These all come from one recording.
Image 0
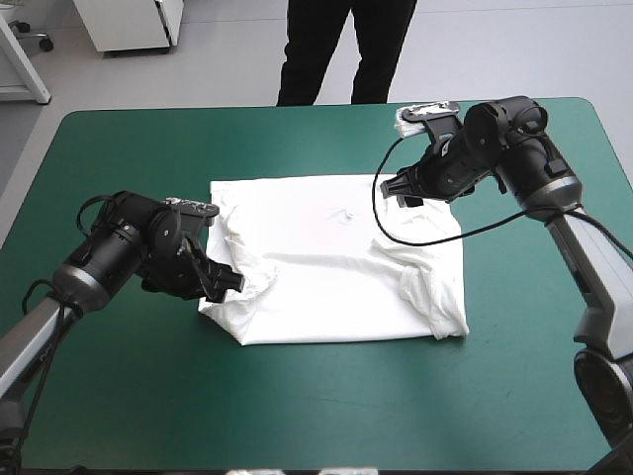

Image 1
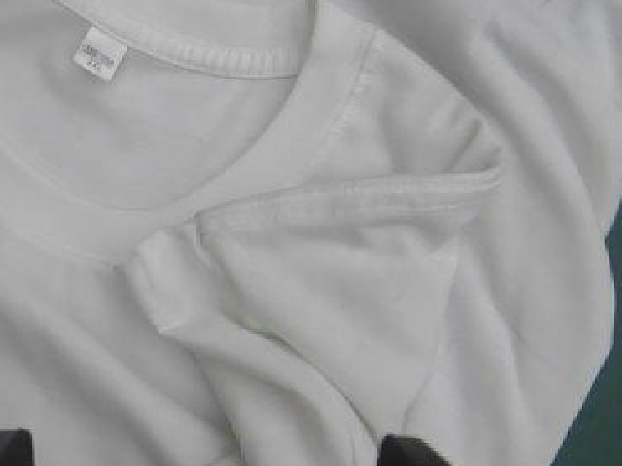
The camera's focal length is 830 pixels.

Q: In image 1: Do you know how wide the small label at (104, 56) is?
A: 1.7 centimetres
